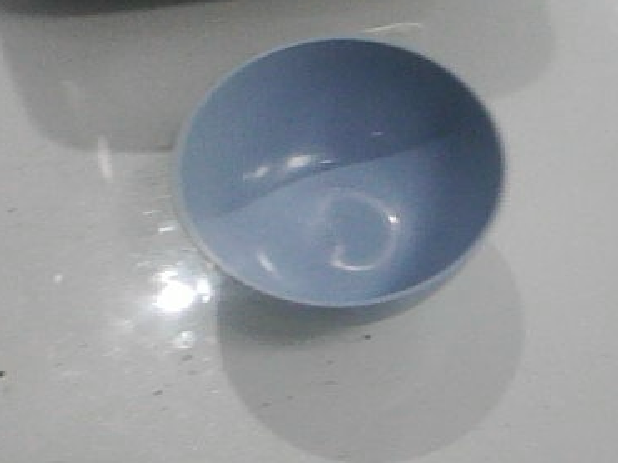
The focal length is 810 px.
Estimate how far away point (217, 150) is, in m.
0.35
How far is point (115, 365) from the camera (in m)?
0.35
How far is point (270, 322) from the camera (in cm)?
36.1
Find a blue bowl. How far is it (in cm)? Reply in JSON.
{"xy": [340, 165], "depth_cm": 38.5}
